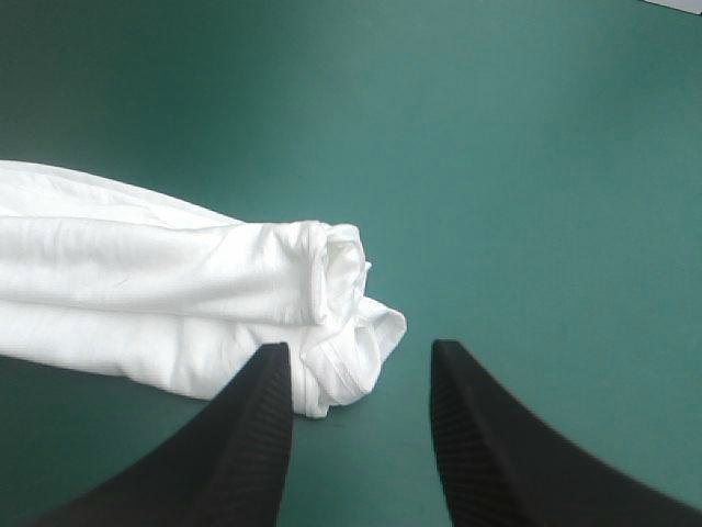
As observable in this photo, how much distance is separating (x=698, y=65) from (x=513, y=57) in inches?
6.95

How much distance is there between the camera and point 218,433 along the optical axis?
0.271 ft

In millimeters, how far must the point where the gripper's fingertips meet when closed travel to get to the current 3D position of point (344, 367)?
205

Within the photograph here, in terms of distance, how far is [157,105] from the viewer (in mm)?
423

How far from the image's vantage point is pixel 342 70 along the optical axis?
18.00 inches

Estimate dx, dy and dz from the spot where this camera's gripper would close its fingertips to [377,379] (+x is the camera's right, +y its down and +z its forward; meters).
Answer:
(0.017, 0.062, 0.239)

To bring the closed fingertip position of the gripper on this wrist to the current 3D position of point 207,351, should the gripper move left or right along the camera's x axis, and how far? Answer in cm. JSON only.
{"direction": "left", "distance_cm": 8.9}

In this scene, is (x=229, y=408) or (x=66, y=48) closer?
(x=229, y=408)

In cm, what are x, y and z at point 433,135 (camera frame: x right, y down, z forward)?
(6.8, -8.4, 44.3)

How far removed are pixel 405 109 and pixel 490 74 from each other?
88 mm

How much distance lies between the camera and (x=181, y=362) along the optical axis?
33.9cm

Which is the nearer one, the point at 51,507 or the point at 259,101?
the point at 51,507

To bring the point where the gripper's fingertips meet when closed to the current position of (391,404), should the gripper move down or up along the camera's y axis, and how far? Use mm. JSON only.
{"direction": "down", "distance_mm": 77}

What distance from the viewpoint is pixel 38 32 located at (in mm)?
436

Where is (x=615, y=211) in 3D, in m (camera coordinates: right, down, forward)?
(0.211, -0.021, 0.434)

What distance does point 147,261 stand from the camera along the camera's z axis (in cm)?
33.2

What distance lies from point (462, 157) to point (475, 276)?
0.101m

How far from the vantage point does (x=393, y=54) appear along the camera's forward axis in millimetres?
470

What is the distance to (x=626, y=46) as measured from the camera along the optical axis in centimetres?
50.3

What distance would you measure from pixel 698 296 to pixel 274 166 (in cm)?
33.5

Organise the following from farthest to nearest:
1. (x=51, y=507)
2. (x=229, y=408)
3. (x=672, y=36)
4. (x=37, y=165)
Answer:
1. (x=672, y=36)
2. (x=37, y=165)
3. (x=51, y=507)
4. (x=229, y=408)

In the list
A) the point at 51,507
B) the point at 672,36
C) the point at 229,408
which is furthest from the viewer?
the point at 672,36

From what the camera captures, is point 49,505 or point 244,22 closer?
point 49,505

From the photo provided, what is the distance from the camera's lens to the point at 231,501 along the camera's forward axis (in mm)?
71

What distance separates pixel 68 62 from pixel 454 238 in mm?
330

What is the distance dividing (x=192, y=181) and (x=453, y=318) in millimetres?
215

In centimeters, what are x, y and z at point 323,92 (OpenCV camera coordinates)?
(-2.2, -11.9, 44.6)
